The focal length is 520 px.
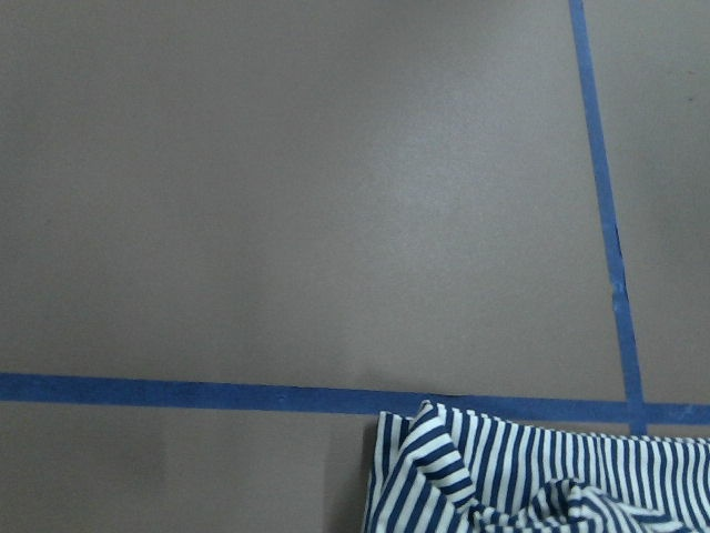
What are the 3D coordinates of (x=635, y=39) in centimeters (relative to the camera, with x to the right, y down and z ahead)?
(16.9, -13.9, 31.0)

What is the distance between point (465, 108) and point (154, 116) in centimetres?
15.0

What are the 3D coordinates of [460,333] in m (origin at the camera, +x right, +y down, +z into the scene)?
(0.047, 0.028, 0.230)

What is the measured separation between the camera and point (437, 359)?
22.4cm

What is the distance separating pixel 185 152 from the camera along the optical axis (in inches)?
8.68

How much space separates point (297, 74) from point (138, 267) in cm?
11.6

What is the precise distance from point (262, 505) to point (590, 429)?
0.484 feet

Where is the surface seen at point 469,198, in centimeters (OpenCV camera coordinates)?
(5.5, -3.5, 25.0)

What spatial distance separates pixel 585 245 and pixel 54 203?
24.1 centimetres

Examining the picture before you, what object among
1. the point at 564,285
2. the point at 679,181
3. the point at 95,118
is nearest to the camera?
the point at 95,118

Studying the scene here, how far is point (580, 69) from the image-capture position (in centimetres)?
29.2

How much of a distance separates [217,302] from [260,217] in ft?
0.135

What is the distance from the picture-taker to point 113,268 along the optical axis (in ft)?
0.658

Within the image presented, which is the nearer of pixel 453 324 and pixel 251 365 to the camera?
pixel 251 365

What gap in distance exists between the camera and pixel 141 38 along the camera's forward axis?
230 millimetres

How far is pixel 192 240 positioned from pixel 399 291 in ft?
0.297

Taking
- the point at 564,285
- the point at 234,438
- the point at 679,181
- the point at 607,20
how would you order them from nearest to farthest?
the point at 234,438, the point at 564,285, the point at 679,181, the point at 607,20

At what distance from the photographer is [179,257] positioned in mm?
208

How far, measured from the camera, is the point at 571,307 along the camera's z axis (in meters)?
0.248

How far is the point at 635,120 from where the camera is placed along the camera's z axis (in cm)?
29.2

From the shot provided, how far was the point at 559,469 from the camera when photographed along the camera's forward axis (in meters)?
0.217

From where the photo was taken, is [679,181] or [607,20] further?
[607,20]

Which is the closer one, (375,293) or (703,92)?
(375,293)
